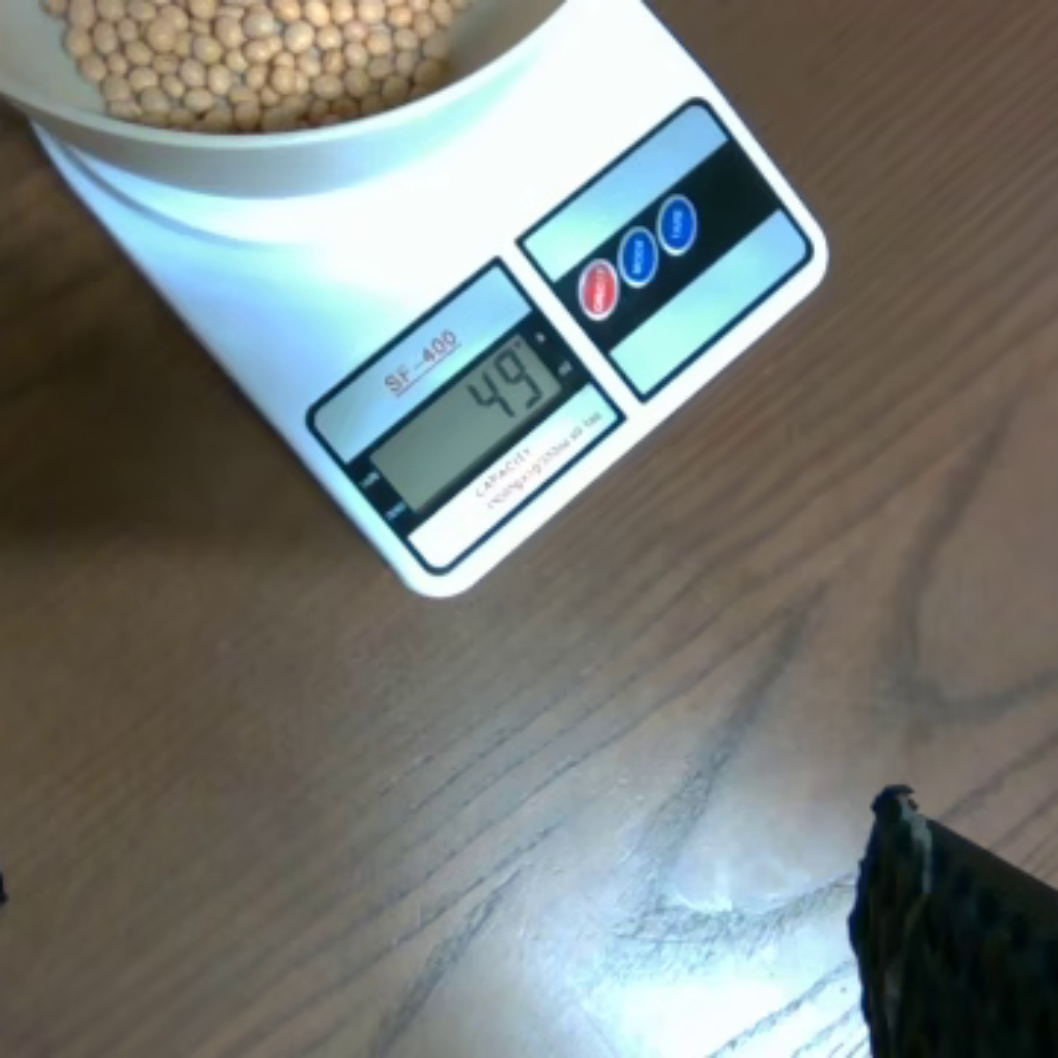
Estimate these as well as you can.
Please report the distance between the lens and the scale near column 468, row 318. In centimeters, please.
25.1
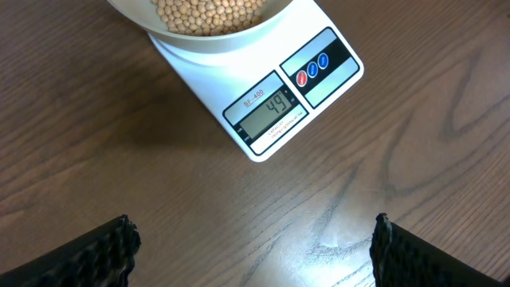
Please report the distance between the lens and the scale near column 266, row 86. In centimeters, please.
25.2
